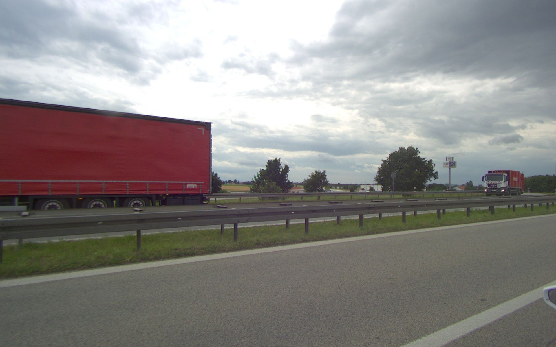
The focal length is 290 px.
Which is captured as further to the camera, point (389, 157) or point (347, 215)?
point (389, 157)

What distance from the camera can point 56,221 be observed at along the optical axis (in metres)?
4.66

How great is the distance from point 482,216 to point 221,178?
1057cm

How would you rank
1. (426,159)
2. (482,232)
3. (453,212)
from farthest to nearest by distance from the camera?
1. (426,159)
2. (453,212)
3. (482,232)

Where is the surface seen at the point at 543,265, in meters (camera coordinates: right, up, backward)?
(4.46, -1.46, -4.83)

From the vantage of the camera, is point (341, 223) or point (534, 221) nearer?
point (341, 223)

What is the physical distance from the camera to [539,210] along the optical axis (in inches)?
501

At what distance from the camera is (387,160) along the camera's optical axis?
60.4m

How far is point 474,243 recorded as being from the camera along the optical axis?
6.29 m

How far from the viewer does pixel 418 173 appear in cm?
5478

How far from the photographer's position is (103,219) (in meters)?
5.00

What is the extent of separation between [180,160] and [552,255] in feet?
38.4

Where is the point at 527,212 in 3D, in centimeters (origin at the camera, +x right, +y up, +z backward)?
(1060, -151, -1223)

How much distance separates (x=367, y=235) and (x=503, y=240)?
320 cm

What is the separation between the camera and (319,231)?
7130mm

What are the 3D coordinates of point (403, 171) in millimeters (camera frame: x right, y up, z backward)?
(24529, 830, -56675)

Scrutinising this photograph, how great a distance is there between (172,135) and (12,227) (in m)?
7.98

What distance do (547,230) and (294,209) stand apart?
285 inches

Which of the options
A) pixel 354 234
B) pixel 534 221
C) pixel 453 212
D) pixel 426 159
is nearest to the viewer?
pixel 354 234

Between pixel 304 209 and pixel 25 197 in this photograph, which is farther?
pixel 25 197

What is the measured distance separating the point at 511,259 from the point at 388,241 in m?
2.12

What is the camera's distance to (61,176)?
1001 centimetres

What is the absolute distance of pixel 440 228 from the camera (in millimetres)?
7919
